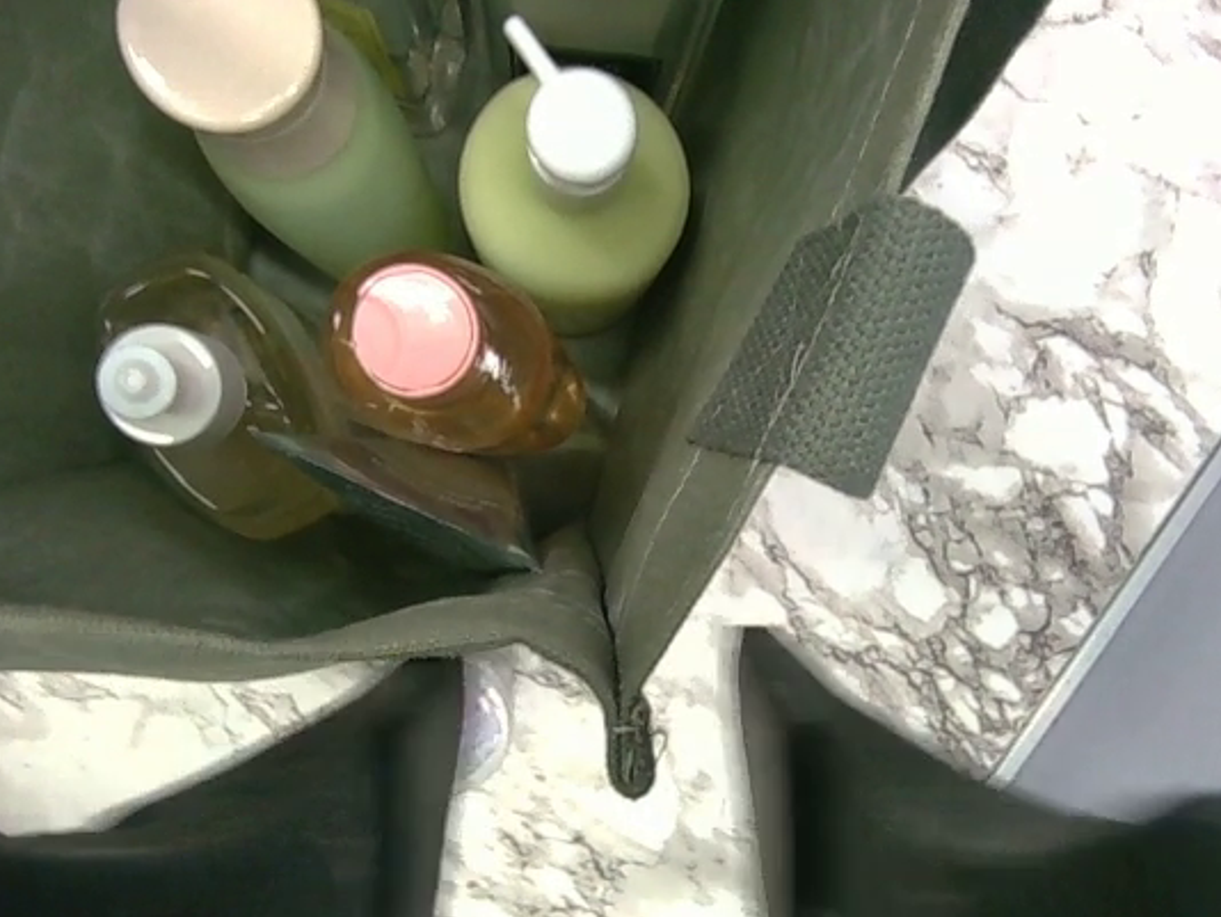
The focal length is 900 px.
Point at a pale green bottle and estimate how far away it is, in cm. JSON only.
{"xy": [572, 179], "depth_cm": 24.5}
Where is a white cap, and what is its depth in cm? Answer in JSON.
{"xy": [170, 385], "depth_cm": 21.7}
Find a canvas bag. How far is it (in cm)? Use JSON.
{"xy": [785, 339], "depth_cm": 12.9}
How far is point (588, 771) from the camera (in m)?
0.43
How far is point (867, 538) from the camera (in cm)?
43.6
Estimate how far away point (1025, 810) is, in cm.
7.5
